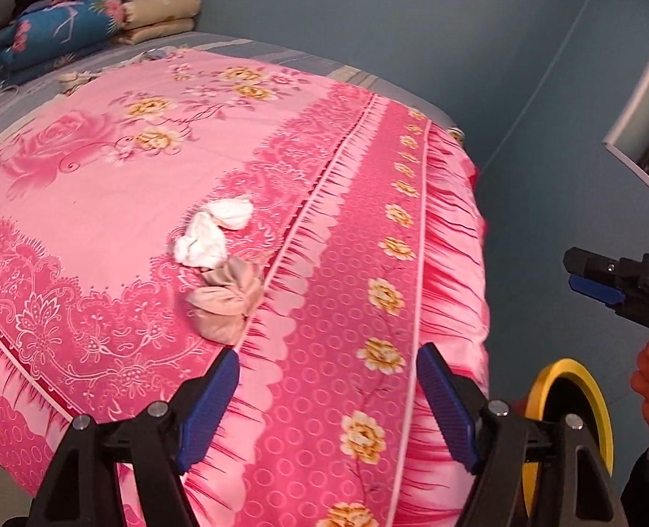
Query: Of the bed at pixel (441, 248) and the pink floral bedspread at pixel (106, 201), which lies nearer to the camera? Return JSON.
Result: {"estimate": "pink floral bedspread"}
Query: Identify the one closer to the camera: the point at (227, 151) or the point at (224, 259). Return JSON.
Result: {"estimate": "point at (224, 259)"}
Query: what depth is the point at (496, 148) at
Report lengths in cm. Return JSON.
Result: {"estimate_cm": 137.3}
